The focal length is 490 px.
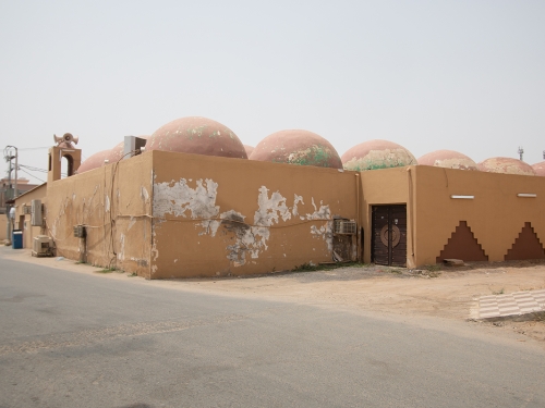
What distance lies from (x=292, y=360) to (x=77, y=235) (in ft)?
42.1

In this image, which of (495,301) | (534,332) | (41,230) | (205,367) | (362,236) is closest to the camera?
(205,367)

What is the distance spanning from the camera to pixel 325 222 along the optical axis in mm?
14595

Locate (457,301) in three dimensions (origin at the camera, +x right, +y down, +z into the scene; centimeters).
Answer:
(340, 180, 902)

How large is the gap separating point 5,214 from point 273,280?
3687cm

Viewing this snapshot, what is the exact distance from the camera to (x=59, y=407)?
3.51 metres

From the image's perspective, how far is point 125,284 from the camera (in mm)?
10522

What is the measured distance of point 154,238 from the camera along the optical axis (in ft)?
37.9

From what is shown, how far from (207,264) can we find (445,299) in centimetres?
576

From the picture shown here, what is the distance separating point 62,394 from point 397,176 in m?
11.9

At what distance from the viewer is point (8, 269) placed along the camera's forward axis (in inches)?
528

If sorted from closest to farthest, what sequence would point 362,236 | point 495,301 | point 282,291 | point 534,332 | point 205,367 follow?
point 205,367
point 534,332
point 495,301
point 282,291
point 362,236

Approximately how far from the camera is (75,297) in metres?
8.27

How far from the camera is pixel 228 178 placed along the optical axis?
12724mm

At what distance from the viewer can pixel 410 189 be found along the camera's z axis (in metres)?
13.8

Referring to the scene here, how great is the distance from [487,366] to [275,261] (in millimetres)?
8803

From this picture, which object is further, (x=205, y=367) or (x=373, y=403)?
(x=205, y=367)

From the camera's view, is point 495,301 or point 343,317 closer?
point 343,317

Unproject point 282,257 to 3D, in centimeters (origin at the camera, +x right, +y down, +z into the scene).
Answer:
(29, 148, 1359)

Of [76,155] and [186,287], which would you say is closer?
[186,287]

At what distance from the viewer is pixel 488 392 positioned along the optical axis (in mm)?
4113

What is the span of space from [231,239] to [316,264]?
2974 mm

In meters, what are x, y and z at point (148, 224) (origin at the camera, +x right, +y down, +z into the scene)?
(-2.95, 0.49, 11.72)
